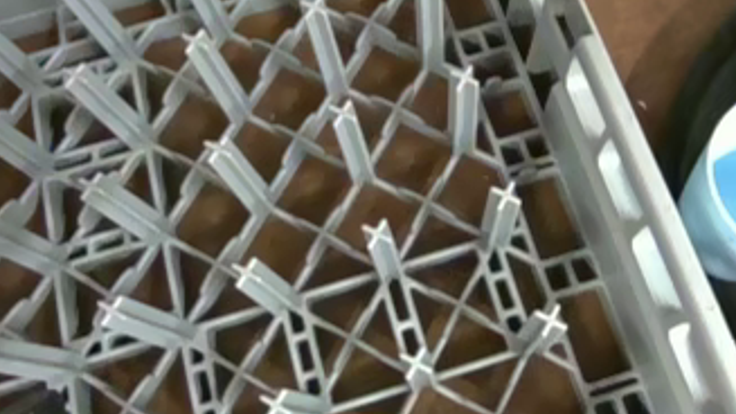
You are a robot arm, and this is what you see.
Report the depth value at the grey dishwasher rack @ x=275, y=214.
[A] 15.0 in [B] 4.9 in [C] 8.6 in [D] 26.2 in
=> [A] 15.0 in
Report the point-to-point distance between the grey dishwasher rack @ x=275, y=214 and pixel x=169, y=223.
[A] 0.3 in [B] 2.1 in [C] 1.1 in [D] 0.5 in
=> [B] 2.1 in
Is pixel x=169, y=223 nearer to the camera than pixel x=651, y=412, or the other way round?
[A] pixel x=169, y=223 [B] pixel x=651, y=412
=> [B] pixel x=651, y=412
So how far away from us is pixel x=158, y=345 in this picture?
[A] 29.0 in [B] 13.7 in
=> [B] 13.7 in
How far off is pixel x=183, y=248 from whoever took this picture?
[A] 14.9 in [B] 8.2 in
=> [A] 14.9 in
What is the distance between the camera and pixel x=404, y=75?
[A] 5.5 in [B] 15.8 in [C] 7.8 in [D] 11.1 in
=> [B] 15.8 in
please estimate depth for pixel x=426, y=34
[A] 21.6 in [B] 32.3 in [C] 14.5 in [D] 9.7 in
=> [C] 14.5 in
